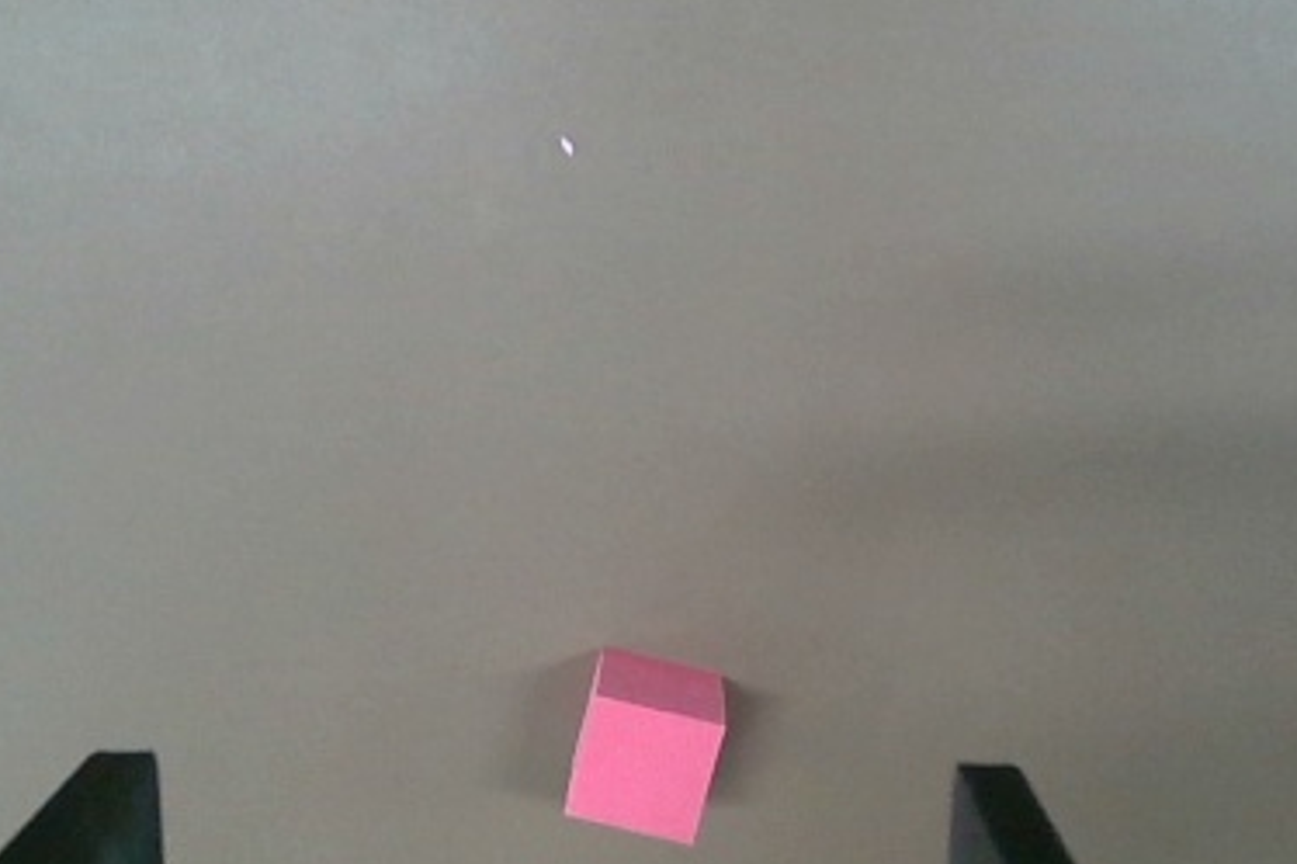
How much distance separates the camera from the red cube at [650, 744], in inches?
23.5

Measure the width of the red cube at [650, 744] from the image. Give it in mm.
63

